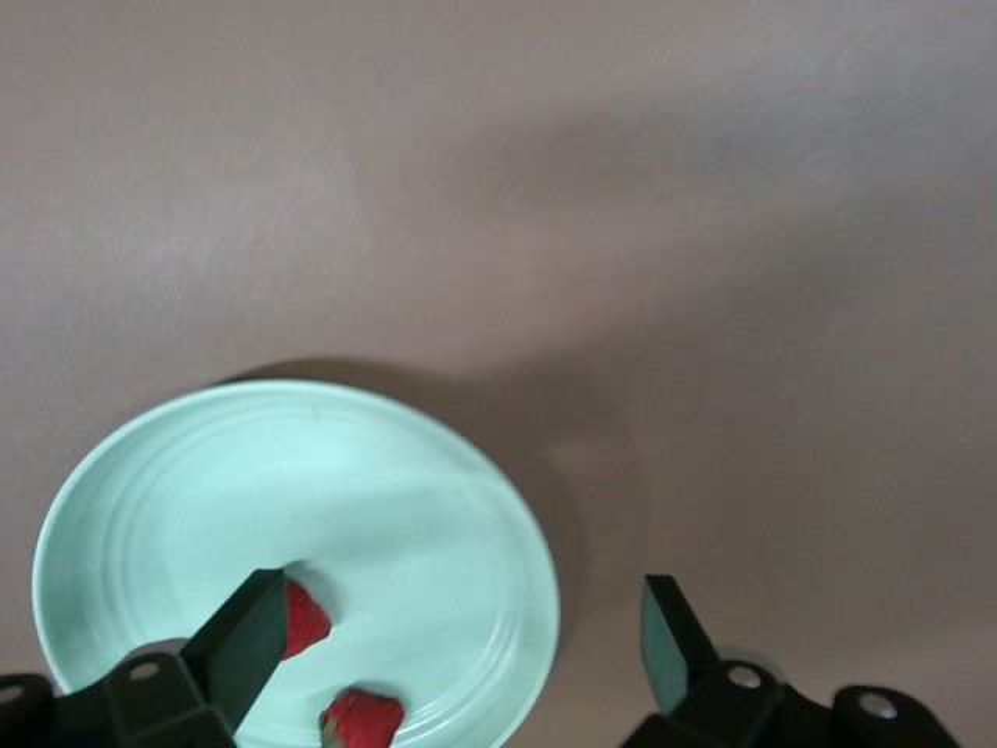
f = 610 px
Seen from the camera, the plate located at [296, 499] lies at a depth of 23.9 centimeters.
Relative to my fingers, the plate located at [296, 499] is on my left.
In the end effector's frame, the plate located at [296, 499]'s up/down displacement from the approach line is 0.9 centimeters up.
